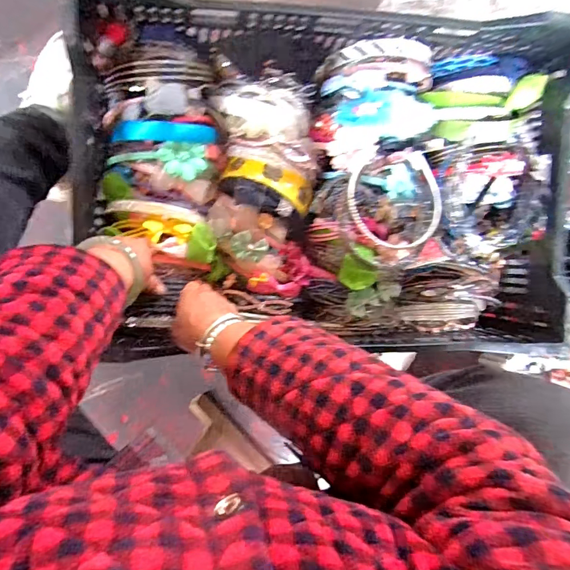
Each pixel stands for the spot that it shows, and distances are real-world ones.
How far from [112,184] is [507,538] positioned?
495 millimetres

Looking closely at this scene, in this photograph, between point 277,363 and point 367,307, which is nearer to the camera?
point 277,363

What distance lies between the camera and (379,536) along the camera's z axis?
8.31 inches

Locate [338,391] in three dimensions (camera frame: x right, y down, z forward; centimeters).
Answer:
(3.8, 7.7, 30.3)

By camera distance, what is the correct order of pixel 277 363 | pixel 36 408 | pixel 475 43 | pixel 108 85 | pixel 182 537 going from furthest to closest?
pixel 475 43 > pixel 108 85 > pixel 277 363 > pixel 36 408 > pixel 182 537

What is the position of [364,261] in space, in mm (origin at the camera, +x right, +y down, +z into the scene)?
(97, -29, 530)

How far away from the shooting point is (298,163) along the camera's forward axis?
53.6 cm

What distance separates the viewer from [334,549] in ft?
0.609

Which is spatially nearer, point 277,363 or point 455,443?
point 455,443

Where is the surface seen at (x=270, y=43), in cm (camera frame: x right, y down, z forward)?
(-1.9, -28.9, 50.4)

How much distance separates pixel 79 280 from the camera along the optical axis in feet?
1.026

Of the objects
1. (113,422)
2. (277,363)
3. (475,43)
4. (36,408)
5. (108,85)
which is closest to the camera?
(36,408)

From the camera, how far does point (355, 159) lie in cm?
54.8

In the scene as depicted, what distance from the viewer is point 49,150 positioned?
516 millimetres

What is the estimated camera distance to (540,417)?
32.3 centimetres

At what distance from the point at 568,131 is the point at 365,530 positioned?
21.54 inches

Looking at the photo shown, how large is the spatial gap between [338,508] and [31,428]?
18.2 cm

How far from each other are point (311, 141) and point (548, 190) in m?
0.306

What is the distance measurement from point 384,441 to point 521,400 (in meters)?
0.133

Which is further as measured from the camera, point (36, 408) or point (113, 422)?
point (113, 422)

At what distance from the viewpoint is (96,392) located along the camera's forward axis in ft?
2.148

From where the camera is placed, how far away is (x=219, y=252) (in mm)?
550

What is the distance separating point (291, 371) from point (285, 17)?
1.337ft
